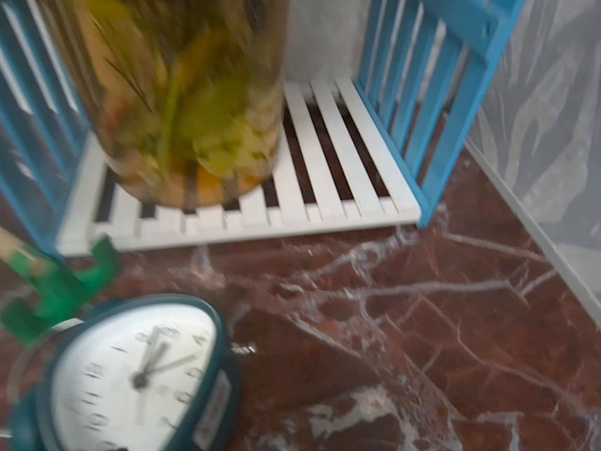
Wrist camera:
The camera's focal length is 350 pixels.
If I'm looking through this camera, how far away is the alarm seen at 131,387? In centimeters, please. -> 16
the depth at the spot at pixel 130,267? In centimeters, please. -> 26
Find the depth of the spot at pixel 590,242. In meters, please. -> 0.33
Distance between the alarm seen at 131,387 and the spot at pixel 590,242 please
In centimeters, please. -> 39
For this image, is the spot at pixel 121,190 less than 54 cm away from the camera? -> Yep
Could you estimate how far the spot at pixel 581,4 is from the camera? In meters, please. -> 0.34
